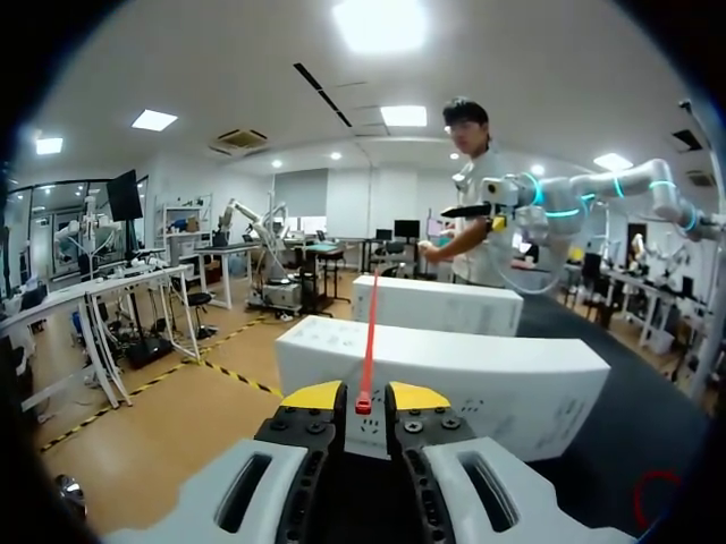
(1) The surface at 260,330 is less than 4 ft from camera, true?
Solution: no
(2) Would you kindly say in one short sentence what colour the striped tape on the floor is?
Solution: The striped tape on the floor is yellow and black.
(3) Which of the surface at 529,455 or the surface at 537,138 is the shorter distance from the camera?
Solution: The surface at 529,455 is the nearer one.
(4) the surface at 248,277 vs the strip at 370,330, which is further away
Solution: The surface at 248,277 is further.
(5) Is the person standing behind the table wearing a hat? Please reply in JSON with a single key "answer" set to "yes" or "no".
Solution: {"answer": "no"}
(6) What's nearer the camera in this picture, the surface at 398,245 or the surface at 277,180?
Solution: Should be the surface at 398,245.
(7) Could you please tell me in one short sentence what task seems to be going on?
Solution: The gripper seems to be handling a thin red strip, which it holds between its jaws near some long white boxes.
